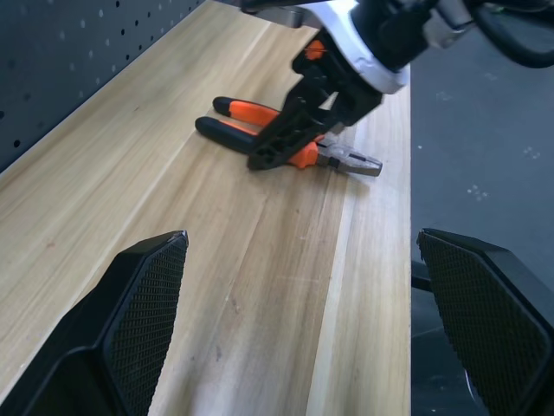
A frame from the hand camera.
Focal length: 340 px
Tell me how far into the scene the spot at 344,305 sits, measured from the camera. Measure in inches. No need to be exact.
9 in

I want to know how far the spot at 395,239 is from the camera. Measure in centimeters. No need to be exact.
26 cm

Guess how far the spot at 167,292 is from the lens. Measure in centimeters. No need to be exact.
9 cm

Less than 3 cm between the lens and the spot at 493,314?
no

